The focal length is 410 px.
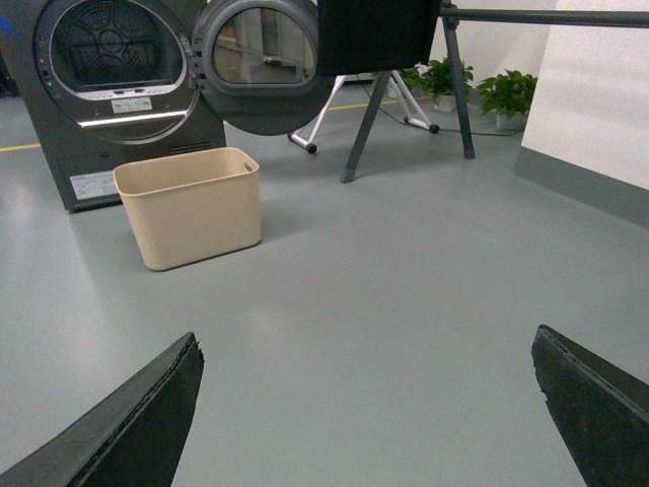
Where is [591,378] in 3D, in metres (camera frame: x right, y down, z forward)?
(0.053, 0.026, 0.079)

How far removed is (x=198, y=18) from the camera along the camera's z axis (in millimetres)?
1254

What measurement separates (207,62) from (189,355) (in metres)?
1.377

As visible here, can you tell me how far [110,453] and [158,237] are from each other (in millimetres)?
1068

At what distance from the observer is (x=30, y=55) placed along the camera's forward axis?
111.5cm

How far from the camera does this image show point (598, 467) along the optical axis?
0.260ft

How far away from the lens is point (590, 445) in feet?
0.266

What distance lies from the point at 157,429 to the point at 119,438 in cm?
1.2

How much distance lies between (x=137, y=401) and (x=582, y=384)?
8.8cm

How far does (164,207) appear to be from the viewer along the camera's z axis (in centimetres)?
102.0

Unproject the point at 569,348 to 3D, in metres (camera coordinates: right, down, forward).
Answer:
(0.054, 0.022, 0.088)

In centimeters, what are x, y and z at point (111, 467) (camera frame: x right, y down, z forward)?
(-3.5, 3.6, 6.5)

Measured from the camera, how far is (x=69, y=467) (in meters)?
0.061

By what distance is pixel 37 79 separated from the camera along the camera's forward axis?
3.753 ft

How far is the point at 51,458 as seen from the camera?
63 millimetres

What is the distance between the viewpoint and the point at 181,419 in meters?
0.089

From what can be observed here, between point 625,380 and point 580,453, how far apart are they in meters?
0.019
